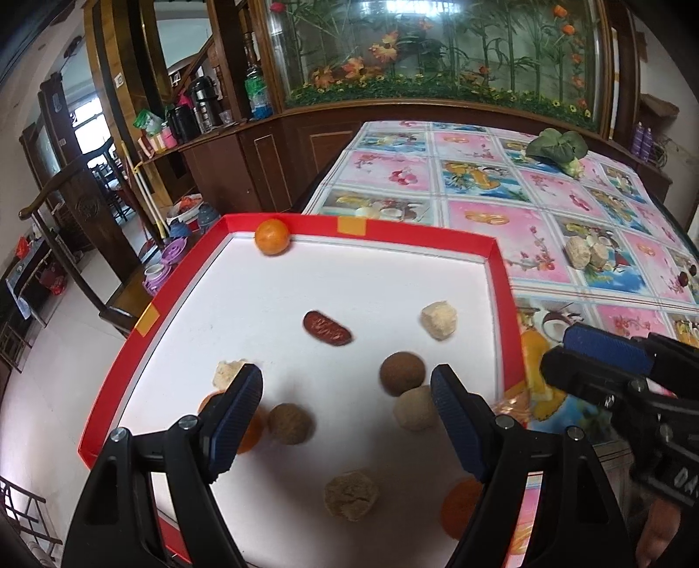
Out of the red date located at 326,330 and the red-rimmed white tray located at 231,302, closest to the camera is the red date.
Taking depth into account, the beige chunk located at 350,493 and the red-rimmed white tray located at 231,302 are 6 inches apart.
